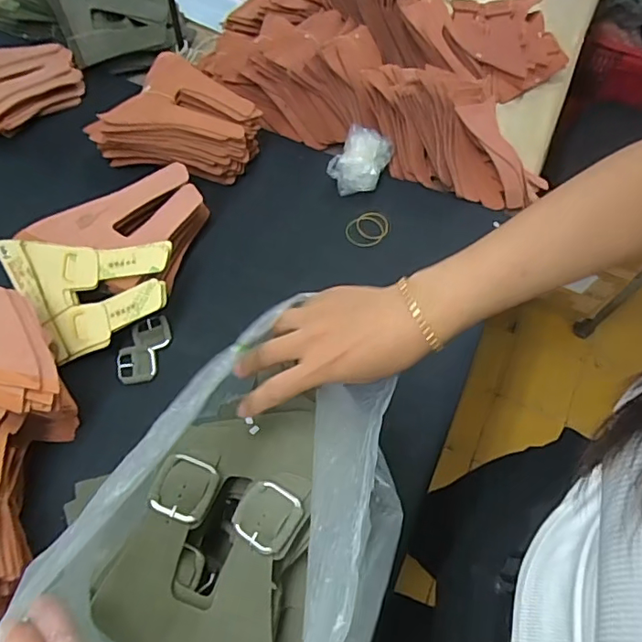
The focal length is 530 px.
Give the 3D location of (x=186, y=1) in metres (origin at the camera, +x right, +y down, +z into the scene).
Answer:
(-0.242, -0.574, 0.959)

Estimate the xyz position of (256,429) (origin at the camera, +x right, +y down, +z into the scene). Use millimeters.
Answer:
(-53, 90, 442)

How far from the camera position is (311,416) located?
1.462 feet

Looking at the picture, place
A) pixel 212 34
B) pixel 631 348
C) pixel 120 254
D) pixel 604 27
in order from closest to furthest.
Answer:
pixel 120 254 < pixel 212 34 < pixel 604 27 < pixel 631 348

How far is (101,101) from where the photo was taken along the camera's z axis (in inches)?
32.52

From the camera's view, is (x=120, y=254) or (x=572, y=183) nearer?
(x=572, y=183)

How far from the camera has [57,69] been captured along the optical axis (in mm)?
799

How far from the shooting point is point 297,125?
2.721 feet

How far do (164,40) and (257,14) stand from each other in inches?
6.21

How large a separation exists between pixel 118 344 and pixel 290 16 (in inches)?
23.68

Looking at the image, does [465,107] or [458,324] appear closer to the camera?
[458,324]

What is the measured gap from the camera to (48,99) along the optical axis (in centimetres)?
78.8

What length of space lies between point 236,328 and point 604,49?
1.18 m

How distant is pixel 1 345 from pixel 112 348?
5.12 inches

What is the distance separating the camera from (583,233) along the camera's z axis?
1.183 ft

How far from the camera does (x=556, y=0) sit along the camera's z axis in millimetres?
1085

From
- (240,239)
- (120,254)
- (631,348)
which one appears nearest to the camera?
(120,254)

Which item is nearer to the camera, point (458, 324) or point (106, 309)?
point (458, 324)

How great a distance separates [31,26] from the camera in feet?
2.97

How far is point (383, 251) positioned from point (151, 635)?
585mm

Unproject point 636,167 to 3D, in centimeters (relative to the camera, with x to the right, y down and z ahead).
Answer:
(20.4, -9.9, 34.5)

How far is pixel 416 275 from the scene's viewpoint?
0.38 metres

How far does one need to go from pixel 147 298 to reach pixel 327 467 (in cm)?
34.8
